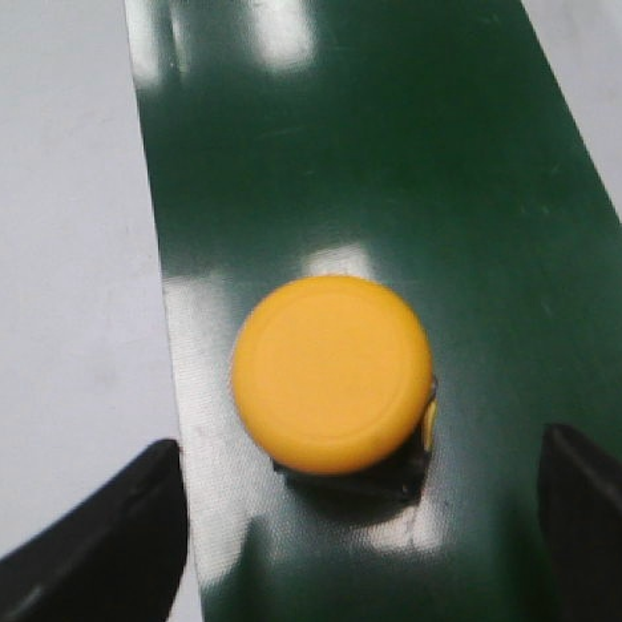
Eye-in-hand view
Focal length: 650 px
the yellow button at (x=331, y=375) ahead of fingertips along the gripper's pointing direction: 11 millimetres
